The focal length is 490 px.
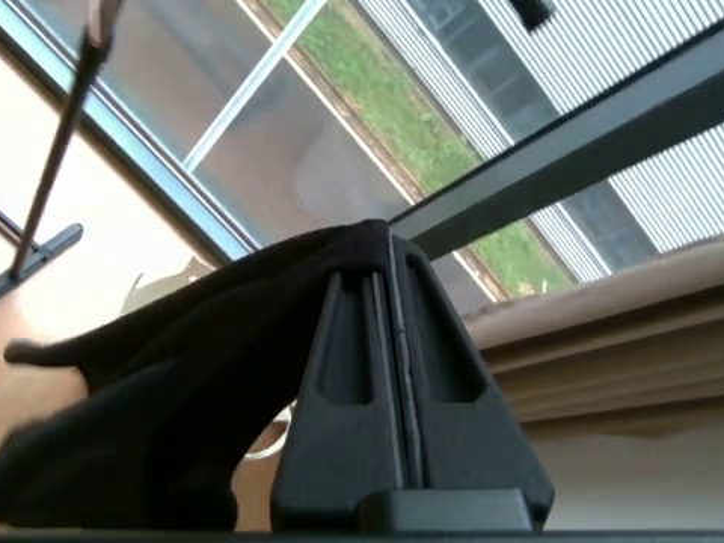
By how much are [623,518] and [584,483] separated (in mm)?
96

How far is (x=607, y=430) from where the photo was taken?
94.3 centimetres

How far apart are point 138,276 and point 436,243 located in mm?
788

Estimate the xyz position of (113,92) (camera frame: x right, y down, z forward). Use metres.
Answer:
(-0.721, -0.520, 1.380)

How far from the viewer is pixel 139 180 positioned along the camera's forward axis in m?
1.376

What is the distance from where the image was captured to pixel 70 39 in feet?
4.364

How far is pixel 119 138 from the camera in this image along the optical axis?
1362mm

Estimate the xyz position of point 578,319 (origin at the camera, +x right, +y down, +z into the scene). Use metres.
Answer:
(0.353, 0.077, 0.810)

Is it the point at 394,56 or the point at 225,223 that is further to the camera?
the point at 225,223

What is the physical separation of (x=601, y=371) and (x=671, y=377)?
0.328 ft

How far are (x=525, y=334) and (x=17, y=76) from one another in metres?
1.408

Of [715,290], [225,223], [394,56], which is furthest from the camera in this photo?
[225,223]

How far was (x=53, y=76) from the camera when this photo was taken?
1274 millimetres

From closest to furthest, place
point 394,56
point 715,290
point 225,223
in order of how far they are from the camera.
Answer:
point 715,290 → point 394,56 → point 225,223

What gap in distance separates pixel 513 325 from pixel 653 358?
0.221 meters

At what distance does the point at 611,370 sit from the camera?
819 millimetres

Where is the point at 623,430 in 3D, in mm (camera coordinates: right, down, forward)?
(483, 294, 917)

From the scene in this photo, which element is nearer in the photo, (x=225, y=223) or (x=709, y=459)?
(x=709, y=459)

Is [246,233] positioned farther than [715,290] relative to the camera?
Yes

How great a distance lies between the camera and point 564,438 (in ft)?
3.290

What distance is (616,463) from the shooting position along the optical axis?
88.9 cm

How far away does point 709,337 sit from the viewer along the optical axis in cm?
71.6

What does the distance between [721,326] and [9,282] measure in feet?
4.381
